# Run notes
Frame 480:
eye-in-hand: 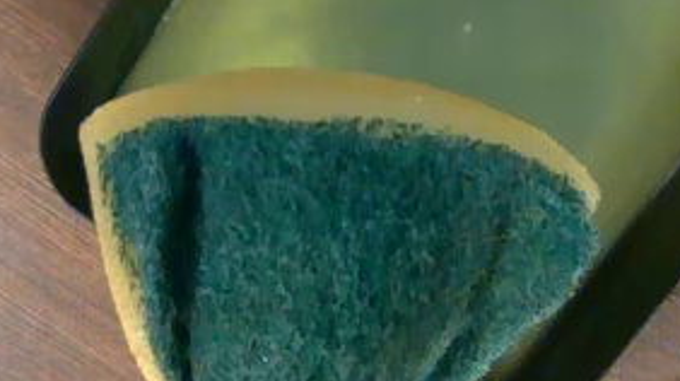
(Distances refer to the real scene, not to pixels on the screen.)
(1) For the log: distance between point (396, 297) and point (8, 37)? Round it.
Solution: 9 in.
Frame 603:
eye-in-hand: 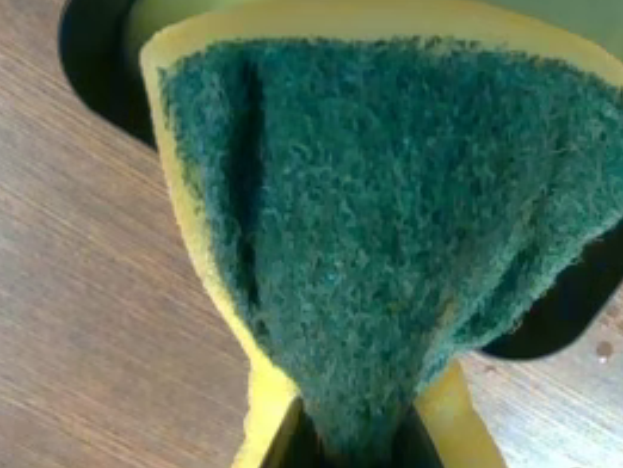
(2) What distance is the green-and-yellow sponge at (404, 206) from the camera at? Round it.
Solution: 3 in.
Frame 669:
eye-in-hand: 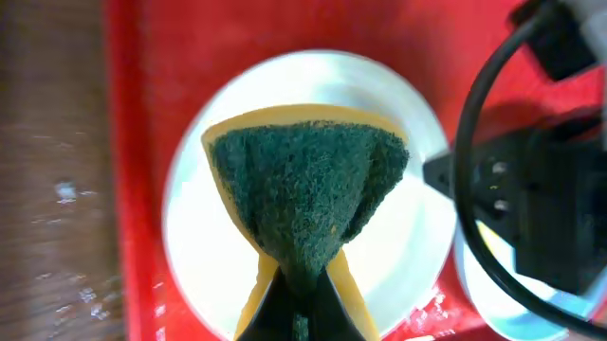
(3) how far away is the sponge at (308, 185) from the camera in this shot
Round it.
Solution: 3 in.
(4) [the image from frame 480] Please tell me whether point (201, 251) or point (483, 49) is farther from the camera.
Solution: Point (483, 49).
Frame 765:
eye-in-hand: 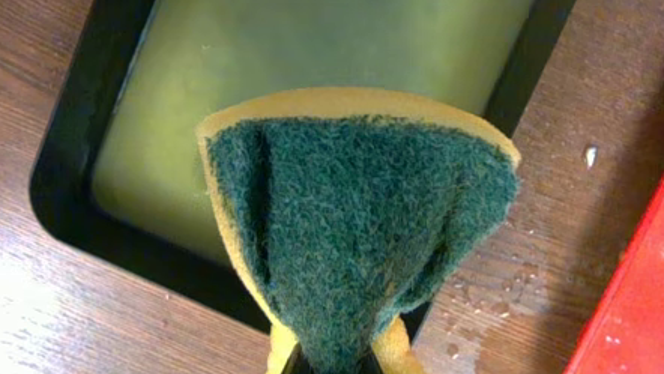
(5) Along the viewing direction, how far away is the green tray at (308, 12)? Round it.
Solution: 10 in.
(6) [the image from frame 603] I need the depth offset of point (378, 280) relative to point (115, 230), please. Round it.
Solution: -8 in.
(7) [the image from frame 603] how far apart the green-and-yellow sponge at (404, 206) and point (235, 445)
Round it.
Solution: 10 in.
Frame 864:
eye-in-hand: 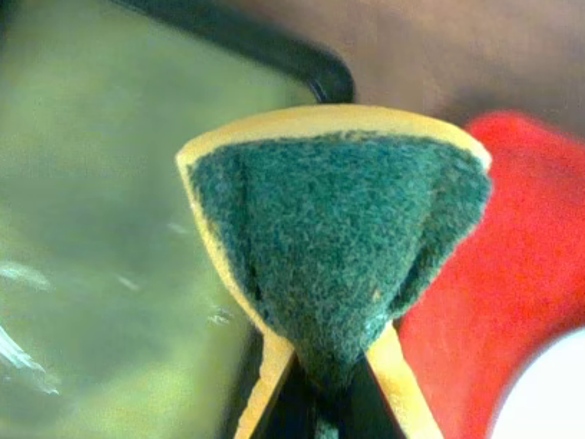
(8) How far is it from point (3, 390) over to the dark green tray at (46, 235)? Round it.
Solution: 3 in.
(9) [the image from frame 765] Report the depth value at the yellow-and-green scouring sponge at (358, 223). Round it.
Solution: 3 in.
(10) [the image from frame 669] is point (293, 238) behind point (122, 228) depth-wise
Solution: No.
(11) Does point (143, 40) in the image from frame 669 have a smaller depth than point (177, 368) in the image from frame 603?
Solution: Yes.
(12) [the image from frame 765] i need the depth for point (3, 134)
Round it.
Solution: 10 in.
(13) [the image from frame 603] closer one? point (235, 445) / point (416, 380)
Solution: Point (416, 380).
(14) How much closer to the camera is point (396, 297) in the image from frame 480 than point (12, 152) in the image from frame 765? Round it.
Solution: 7 in.
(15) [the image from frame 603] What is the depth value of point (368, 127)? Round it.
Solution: 3 in.
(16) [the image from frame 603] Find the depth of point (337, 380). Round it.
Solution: 3 in.
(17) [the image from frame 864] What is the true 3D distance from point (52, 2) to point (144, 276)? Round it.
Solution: 6 in.
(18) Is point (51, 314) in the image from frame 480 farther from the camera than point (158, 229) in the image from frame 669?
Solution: Yes.
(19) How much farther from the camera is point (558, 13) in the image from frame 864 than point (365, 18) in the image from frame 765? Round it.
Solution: 3 in.
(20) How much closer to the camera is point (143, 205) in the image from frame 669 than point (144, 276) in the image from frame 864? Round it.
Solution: 4 in.
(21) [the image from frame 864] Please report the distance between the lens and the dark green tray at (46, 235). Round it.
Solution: 10 in.
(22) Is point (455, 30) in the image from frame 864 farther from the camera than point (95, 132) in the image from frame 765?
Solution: Yes.
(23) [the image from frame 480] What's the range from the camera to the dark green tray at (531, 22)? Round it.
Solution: 11 in.
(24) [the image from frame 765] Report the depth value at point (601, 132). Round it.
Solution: 10 in.
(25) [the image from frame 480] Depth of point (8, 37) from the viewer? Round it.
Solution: 11 in.
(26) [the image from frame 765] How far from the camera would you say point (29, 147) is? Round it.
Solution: 10 in.
